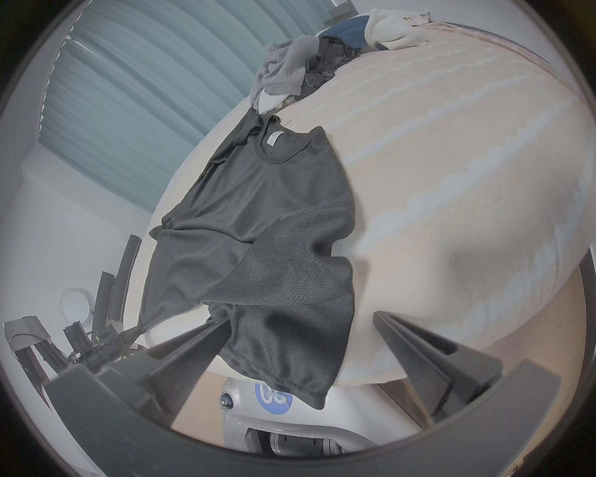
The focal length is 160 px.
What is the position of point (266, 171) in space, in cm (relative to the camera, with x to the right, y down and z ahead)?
(-4.2, -9.1, 20.7)

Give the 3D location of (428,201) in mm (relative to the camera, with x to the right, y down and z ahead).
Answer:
(86, -25, 86)

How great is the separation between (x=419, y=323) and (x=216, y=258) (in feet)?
0.690

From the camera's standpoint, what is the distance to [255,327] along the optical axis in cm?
10.9

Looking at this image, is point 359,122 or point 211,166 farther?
point 211,166

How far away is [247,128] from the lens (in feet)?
1.001

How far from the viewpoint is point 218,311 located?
0.135 metres

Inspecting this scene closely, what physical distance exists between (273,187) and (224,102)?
1.626m

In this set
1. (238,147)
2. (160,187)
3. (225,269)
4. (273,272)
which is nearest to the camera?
(273,272)

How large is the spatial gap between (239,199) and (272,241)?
0.450 feet

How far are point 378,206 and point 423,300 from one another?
68 mm

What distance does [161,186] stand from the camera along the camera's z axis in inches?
66.02

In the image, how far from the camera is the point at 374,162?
12.1cm

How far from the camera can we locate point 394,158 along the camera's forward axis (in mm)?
111

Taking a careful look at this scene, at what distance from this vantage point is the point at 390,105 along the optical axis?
137 mm

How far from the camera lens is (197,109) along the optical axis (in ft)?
3.556

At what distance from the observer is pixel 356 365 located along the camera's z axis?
7.9 centimetres

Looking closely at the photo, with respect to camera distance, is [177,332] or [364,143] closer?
[364,143]

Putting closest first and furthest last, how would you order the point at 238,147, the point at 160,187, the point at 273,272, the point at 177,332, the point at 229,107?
the point at 273,272 < the point at 177,332 < the point at 238,147 < the point at 229,107 < the point at 160,187

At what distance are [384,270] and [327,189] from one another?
80mm

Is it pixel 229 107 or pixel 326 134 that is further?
pixel 229 107

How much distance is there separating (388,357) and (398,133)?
178mm

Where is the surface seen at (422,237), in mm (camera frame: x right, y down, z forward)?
(75, -1, 82)
